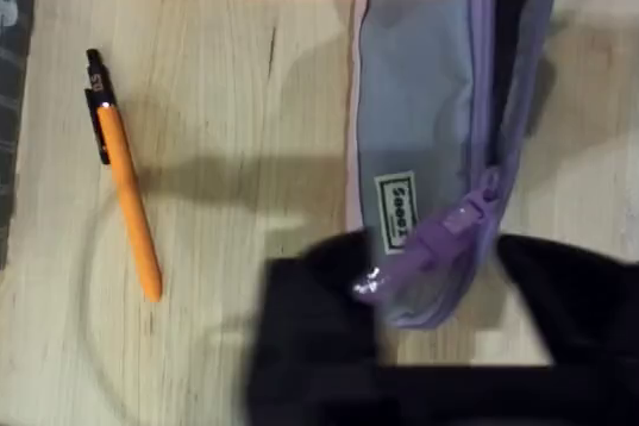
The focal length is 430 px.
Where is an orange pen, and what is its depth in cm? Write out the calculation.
Pixel: (100, 96)
Endpoints: (89, 50), (151, 300)
Span in the image = √((151 − 89)² + (300 − 50)²) = 258 px
Physical span ≈ 14.5 cm
Depth = focal length × physical span ÷ span in the image = 430 × 14.5 ÷ 258 = 24.2 cm
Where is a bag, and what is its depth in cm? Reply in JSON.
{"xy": [448, 50], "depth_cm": 18.1}
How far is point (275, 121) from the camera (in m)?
0.26
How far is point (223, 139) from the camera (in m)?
0.26
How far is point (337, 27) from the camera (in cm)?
26.2
